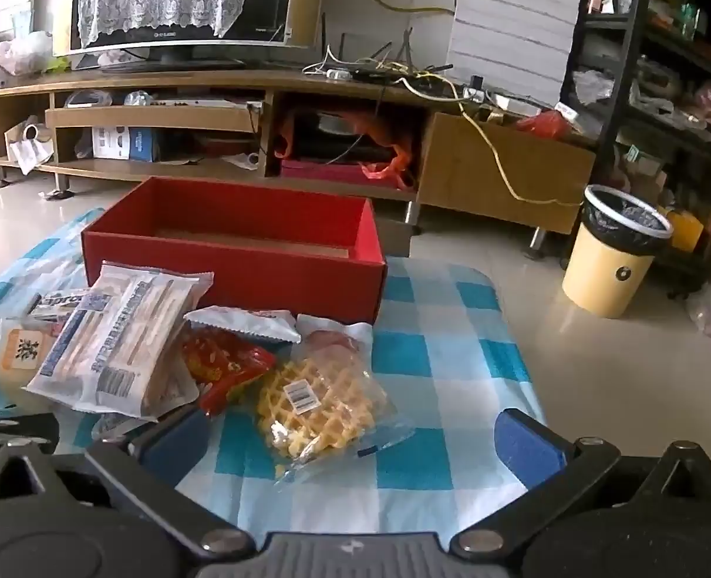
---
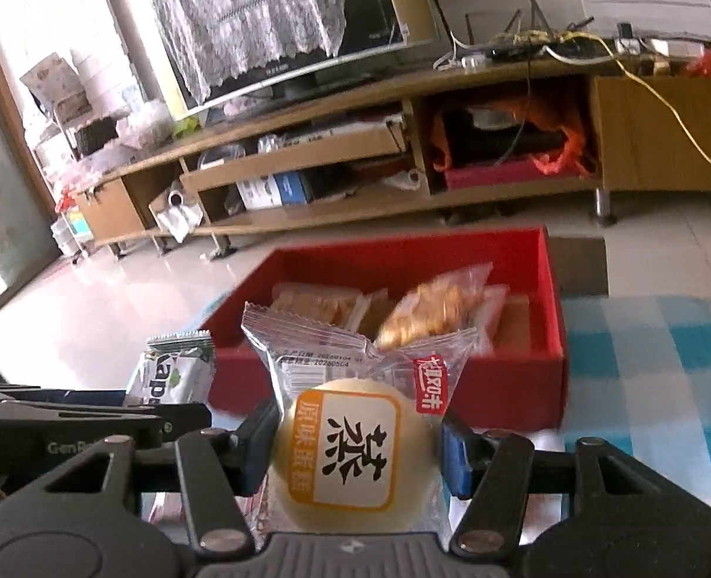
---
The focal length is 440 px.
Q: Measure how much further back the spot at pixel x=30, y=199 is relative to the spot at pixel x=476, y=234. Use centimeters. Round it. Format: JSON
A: {"result_cm": 180}
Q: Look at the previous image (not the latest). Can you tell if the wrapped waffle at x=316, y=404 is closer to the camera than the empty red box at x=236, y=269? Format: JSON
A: {"result": true}
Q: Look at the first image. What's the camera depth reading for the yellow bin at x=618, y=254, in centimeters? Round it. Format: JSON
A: {"result_cm": 88}
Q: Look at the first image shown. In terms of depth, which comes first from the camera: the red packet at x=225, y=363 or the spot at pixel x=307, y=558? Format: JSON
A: {"result": "spot at pixel x=307, y=558"}
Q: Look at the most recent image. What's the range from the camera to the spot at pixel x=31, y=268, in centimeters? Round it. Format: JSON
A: {"result_cm": 220}
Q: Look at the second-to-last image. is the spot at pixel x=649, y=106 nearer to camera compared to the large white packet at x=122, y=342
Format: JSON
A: {"result": false}
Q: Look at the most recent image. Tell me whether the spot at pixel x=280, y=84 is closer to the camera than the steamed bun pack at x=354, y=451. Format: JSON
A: {"result": false}
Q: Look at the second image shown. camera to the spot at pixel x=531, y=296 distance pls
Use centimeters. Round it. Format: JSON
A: {"result_cm": 38}
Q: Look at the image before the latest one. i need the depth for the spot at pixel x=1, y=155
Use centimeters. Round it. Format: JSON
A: {"result_cm": 111}
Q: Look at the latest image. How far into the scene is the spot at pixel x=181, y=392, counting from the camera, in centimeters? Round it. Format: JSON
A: {"result_cm": 21}
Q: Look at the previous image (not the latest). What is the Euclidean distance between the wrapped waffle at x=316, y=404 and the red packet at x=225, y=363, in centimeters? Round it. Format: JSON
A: {"result_cm": 7}
